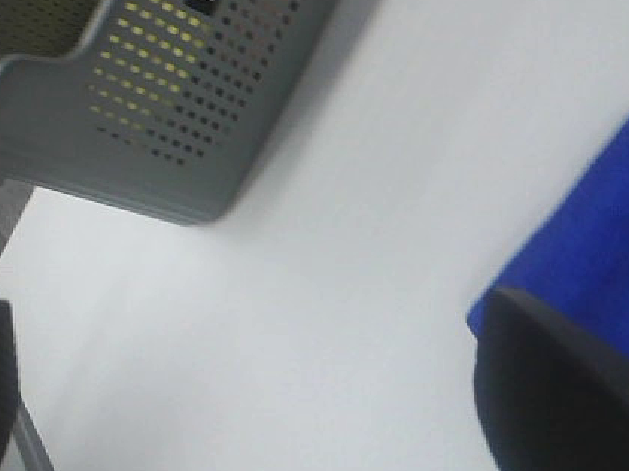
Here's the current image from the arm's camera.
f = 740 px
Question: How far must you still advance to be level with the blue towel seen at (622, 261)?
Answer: The blue towel seen at (622, 261): 13.6 cm.

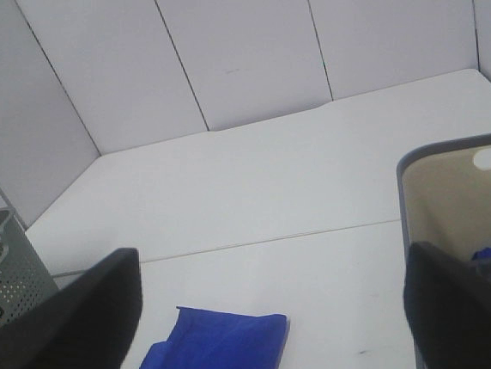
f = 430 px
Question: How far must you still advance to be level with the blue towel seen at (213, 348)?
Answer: The blue towel seen at (213, 348): 30.7 cm.

